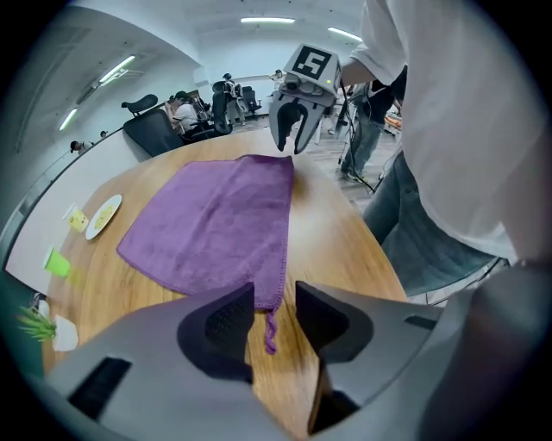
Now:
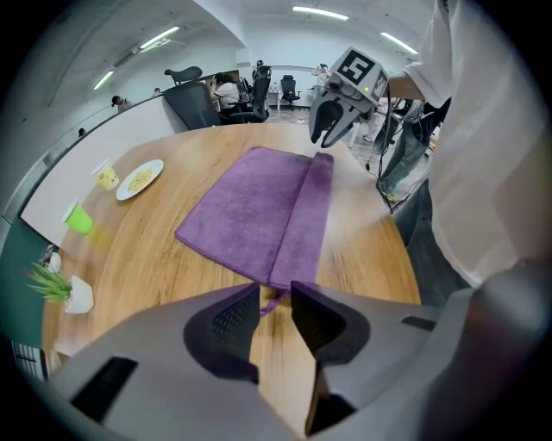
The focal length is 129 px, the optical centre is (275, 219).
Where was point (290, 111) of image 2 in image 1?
[254, 121]
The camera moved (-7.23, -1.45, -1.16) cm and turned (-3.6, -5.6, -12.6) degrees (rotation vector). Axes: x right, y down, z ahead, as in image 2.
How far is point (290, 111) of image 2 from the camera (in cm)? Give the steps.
In image 1: (254, 121)
Lens distortion: too large to triangulate
Depth by eye ≈ 341.7 cm
